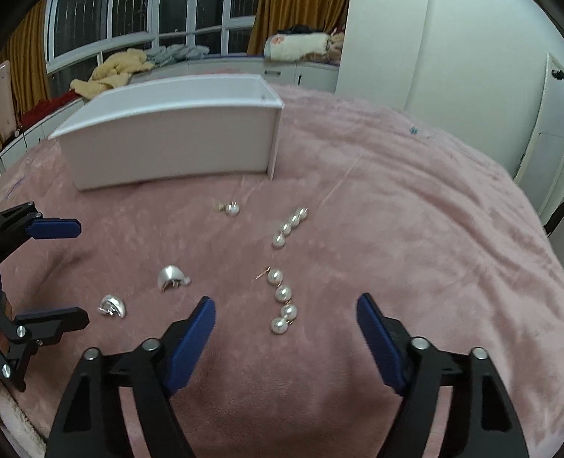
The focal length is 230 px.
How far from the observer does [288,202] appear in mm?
242

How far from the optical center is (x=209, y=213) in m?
0.223

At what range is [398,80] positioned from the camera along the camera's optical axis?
86.0 centimetres

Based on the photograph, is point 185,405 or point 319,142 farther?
point 319,142

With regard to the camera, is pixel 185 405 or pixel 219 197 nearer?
pixel 185 405

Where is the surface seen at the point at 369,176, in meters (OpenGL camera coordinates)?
(0.116, 0.071, -0.284)

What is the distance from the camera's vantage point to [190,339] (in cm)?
8.1

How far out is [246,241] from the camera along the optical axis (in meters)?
0.204

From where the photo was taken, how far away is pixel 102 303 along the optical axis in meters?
0.143

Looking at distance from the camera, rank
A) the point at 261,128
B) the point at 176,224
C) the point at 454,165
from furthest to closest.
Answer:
the point at 454,165 > the point at 261,128 > the point at 176,224

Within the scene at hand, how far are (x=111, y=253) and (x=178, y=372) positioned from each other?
17.3cm

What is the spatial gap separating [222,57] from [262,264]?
6.995 feet

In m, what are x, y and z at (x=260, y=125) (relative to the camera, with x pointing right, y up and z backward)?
(-0.024, 0.115, -0.234)

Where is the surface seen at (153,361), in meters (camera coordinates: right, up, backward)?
(-0.047, -0.048, -0.063)

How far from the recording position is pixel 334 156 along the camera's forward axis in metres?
0.318

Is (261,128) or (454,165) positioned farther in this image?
(454,165)

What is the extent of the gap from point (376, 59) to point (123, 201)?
1.211 m

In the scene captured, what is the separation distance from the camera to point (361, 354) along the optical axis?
0.430 feet

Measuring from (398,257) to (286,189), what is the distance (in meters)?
0.142

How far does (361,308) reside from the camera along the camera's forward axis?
0.353 ft

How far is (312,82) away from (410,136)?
1.243 meters

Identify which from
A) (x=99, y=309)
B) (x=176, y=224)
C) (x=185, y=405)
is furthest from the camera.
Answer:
(x=176, y=224)

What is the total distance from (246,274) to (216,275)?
0.082 ft
